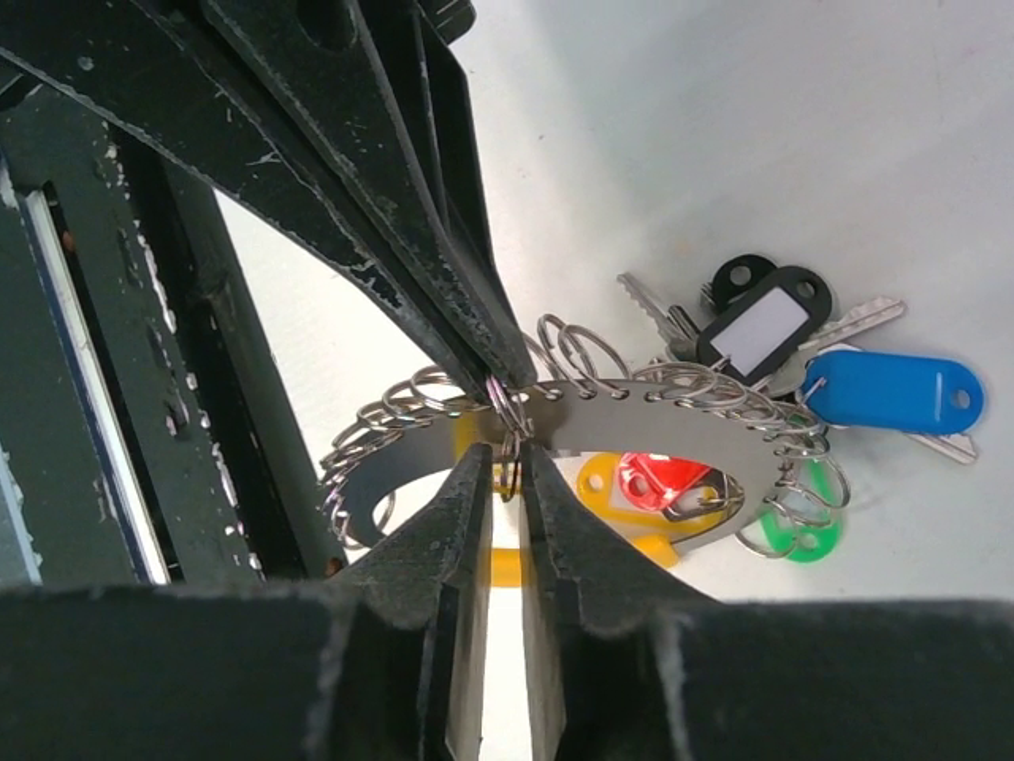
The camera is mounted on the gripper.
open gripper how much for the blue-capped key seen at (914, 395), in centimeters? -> 2.1 centimeters.
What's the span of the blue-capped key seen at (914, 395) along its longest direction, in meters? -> 0.049 meters.
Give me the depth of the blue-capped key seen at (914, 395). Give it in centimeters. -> 19.3 centimeters.
